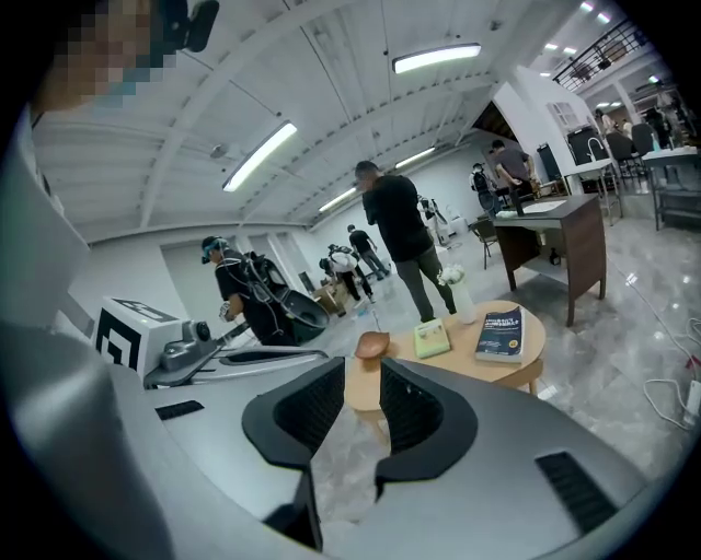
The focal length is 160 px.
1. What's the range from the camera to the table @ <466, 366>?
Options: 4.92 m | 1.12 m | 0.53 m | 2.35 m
0.53 m
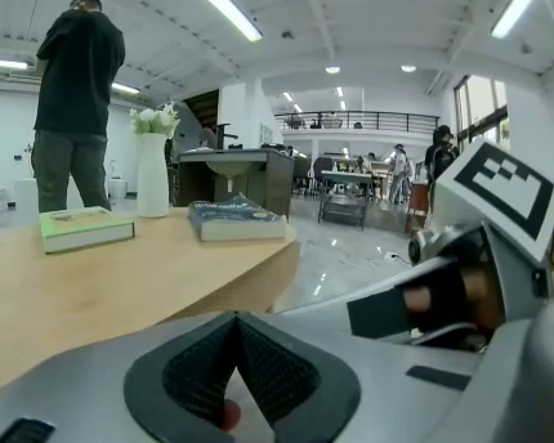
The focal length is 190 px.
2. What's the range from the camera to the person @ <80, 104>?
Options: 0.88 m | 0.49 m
0.49 m
